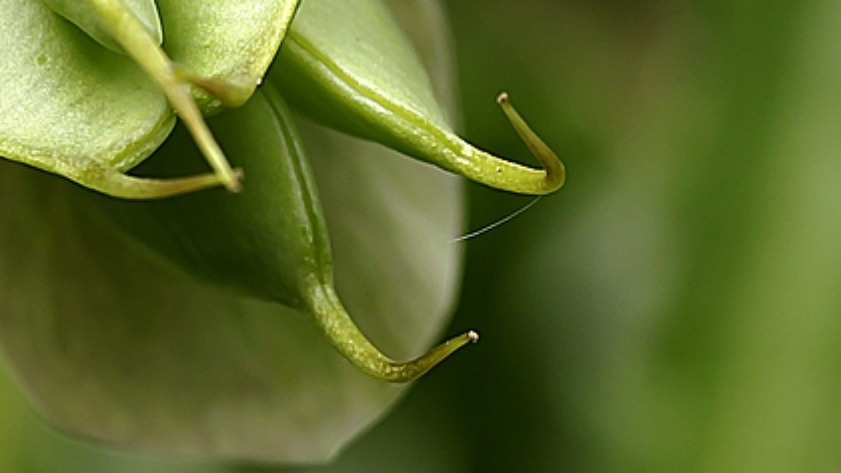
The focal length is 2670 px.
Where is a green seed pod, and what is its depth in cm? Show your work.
Position in the image: (263, 231)
Endpoints: (167, 143), (415, 375)
Size in the image = √((415 − 167)² + (375 − 143)²) = 340 px
Physical size ≈ 1.4 cm
Distance from the camera = focal length × physical size ÷ size in the image = 2670 × 1.4 ÷ 340 = 11.0 cm
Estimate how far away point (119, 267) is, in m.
0.130
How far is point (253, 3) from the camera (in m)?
0.104
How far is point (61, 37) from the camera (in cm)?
10.7
